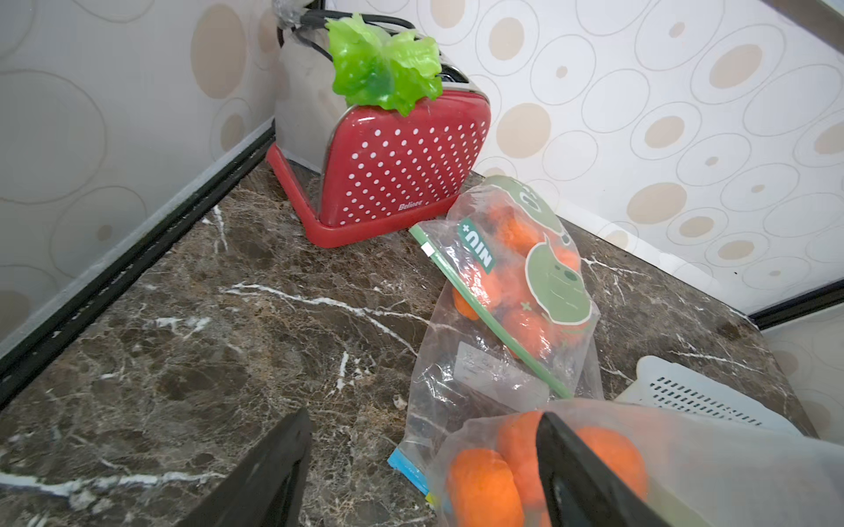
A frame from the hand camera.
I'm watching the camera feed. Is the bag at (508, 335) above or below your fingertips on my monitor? In the picture, the bag at (508, 335) is above the fingertips.
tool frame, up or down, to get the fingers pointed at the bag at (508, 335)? In the gripper's own frame, pointing straight at the bag at (508, 335) requires the gripper to move down.
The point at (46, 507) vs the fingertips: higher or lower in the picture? The point at (46, 507) is lower in the picture.
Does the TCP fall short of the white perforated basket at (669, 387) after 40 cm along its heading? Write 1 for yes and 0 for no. 0
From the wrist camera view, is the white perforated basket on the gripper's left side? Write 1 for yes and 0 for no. 0
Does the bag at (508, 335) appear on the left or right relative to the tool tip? For alignment with the bag at (508, 335), the direction of travel is right.
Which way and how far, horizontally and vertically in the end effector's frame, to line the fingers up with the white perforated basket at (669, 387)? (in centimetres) In the gripper's own frame, pointing the fingers straight at the white perforated basket at (669, 387) calls for a shift of 31.3 cm to the right and 20.7 cm down.
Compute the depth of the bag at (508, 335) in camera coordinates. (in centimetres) The distance between the lens and the bag at (508, 335) is 34.6 cm.
